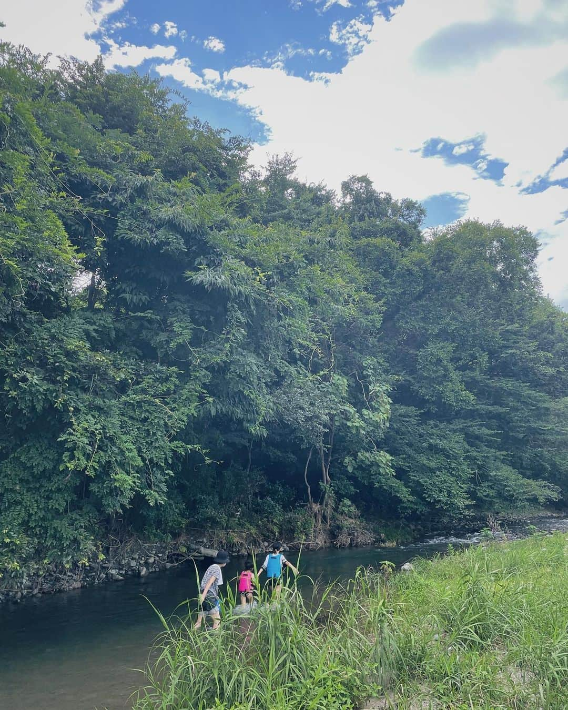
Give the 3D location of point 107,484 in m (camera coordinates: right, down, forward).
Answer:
(-3.68, 2.69, 9.31)

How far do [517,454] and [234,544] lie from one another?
13448 millimetres

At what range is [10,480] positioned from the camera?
9.30 m

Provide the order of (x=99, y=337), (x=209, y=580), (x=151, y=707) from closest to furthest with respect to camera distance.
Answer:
(x=151, y=707)
(x=209, y=580)
(x=99, y=337)

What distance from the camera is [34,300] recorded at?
10.1 m

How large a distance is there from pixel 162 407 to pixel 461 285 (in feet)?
49.1

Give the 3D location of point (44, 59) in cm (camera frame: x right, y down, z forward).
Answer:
(-687, -849, 1287)

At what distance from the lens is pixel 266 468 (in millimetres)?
17812

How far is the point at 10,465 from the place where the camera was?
9391mm

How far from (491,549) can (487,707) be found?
6.87m

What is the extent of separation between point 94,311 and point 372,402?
9.99 meters

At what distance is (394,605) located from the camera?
545 cm

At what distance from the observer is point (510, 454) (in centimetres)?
1991

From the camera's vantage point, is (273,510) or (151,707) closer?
(151,707)

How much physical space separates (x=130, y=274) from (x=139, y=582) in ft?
26.0

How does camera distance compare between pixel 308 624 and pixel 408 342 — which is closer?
pixel 308 624

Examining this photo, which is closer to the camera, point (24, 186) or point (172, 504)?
point (24, 186)

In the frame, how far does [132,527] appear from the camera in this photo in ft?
40.7

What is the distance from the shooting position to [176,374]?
456 inches

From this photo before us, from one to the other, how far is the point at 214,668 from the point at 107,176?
1102cm

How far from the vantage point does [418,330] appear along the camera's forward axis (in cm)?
1925

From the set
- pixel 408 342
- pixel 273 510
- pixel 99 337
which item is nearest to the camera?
pixel 99 337

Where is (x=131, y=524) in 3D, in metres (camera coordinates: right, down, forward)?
(-4.23, 4.70, 12.44)
